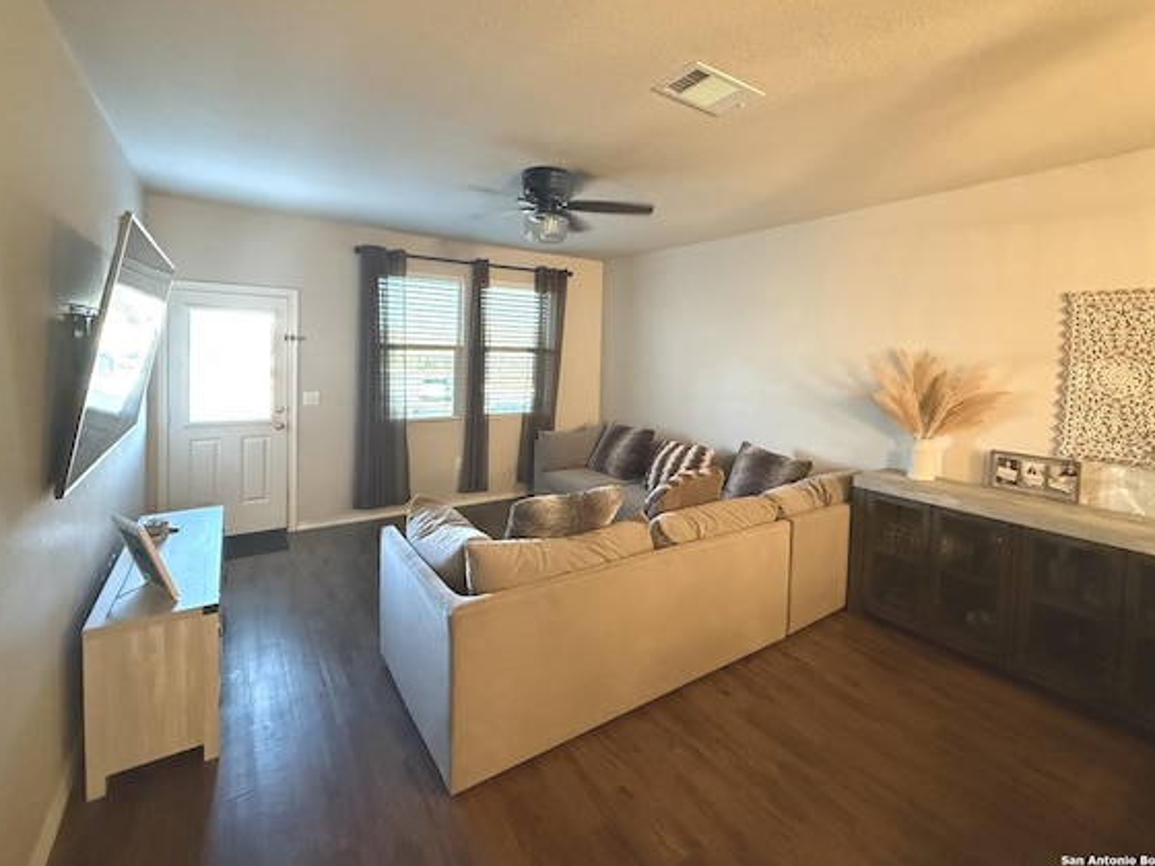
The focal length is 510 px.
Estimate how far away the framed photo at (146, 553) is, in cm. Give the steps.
Edge pixels: (124, 517), (175, 603)
Actual span: about 38.4 cm
Apparent span = sqrt((175 - 124)^2 + (603 - 517)^2) = 100 px
Distance = focal length * actual span / apparent span = 510 * 38.4 / 100 = 195.8 cm
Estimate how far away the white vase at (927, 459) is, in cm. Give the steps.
Edge pixels: (927, 439), (927, 480)
Actual span: about 24.1 cm
Apparent span = 480 - 439 = 41 px
Distance = focal length * actual span / apparent span = 510 * 24.1 / 41 = 299.8 cm
